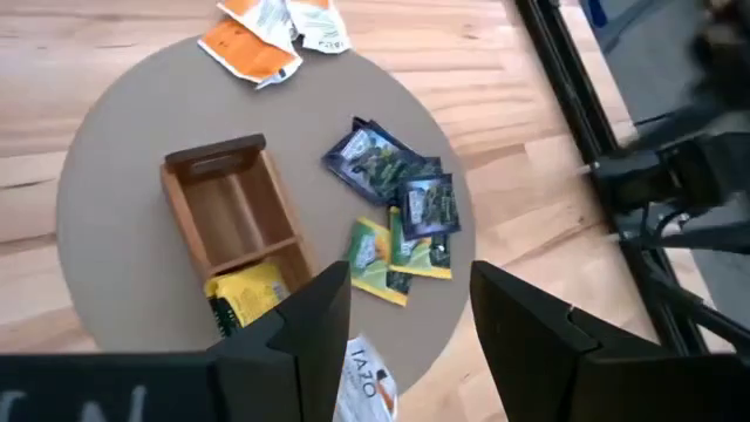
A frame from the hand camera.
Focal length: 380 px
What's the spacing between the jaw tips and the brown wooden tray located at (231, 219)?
242 millimeters
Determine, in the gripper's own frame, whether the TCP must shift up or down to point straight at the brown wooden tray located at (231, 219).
down
